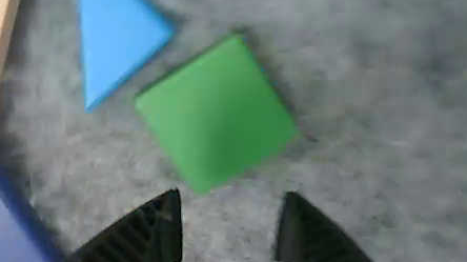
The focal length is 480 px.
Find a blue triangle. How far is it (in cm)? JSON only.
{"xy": [115, 15], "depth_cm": 12.6}
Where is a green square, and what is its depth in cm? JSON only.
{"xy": [217, 112], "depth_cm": 13.8}
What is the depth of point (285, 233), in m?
0.12
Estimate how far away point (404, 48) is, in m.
0.14
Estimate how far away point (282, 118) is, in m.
0.14
